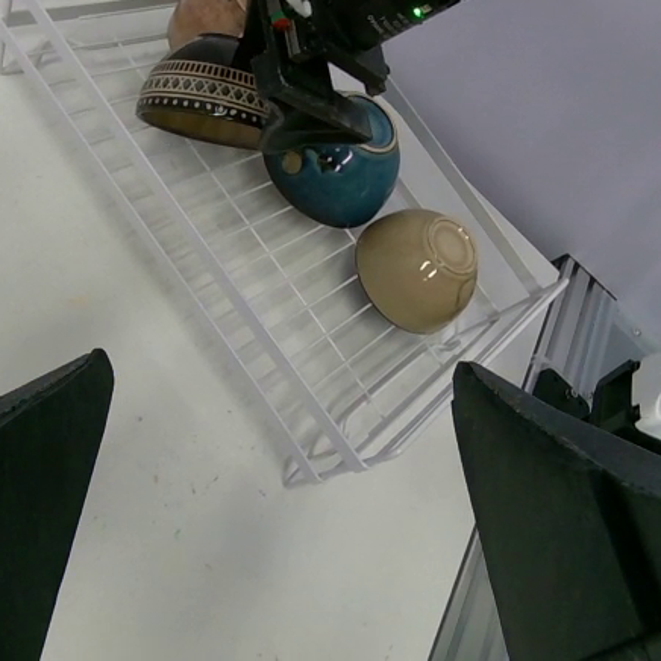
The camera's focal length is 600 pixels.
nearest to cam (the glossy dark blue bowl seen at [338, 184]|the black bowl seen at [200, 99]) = The black bowl.
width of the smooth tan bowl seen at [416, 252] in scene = 9.6 centimeters.
